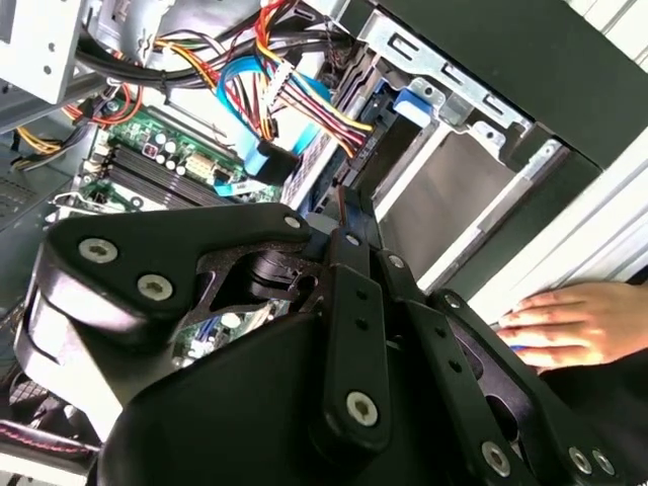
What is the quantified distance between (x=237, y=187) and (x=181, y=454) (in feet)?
0.841

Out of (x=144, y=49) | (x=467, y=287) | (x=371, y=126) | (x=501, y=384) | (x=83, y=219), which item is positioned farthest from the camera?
(x=144, y=49)

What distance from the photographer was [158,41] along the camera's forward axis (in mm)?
254

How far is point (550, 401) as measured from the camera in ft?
0.308

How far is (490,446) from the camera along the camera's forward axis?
6.9 cm

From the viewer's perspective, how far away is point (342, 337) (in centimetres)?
7.8

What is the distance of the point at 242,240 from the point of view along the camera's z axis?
97 millimetres

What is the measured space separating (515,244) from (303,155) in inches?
5.76

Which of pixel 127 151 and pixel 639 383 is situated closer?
pixel 127 151

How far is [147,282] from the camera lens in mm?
71

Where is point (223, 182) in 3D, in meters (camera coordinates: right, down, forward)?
(-0.077, -0.045, 0.308)

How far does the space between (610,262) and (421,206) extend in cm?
24.7

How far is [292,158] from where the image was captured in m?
0.144

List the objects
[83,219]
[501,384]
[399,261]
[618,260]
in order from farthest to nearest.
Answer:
1. [618,260]
2. [399,261]
3. [501,384]
4. [83,219]

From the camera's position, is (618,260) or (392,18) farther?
(618,260)

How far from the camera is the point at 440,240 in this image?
25.8 cm

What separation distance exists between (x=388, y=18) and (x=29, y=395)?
0.390 metres

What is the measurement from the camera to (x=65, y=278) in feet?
0.215

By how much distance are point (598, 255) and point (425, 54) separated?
360 millimetres

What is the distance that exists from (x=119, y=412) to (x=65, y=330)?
1.8 centimetres

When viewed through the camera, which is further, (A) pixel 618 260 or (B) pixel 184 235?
(A) pixel 618 260

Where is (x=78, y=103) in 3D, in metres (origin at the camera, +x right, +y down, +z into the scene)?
(-0.173, -0.098, 0.282)

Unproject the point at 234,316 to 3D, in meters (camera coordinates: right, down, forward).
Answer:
(-0.094, 0.080, 0.426)
